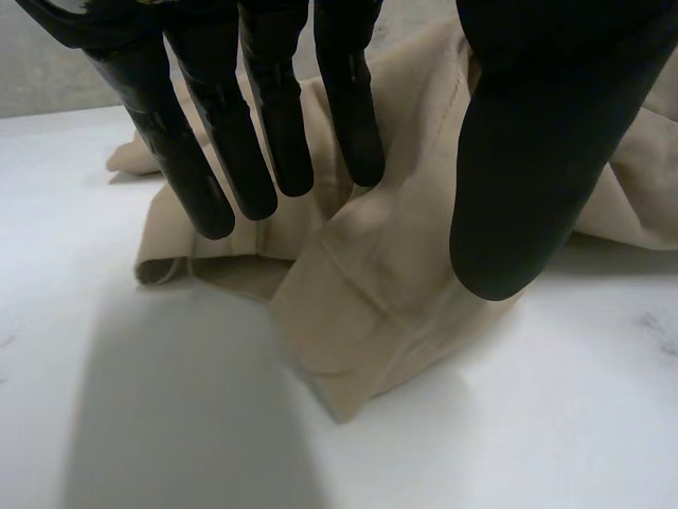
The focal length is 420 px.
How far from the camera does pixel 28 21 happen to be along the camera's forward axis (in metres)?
0.542

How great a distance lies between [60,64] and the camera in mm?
574

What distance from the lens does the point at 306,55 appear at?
2.286 ft

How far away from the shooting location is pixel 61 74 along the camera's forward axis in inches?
22.83

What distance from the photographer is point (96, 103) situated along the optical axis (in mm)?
611

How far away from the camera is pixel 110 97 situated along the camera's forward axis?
2.013 ft

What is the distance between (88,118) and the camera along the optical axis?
560 mm
